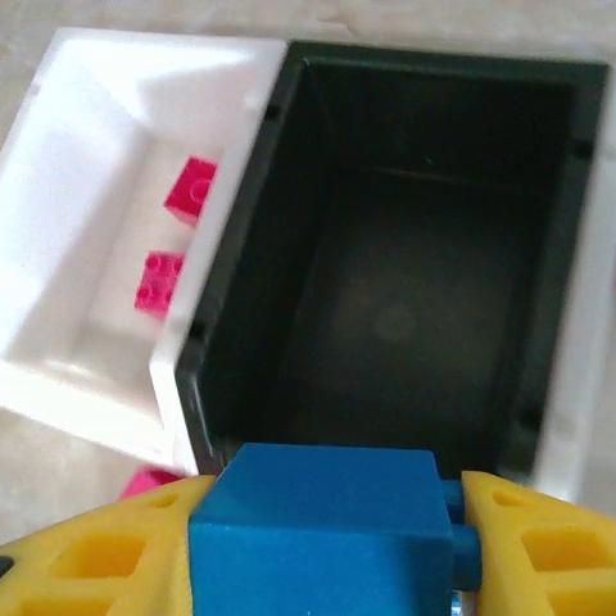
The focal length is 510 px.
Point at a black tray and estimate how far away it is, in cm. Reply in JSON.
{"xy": [383, 302], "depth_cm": 24.4}
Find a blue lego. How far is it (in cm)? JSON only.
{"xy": [316, 531], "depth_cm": 6.4}
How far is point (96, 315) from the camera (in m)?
0.283
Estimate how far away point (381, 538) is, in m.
0.063
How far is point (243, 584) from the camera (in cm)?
6.8
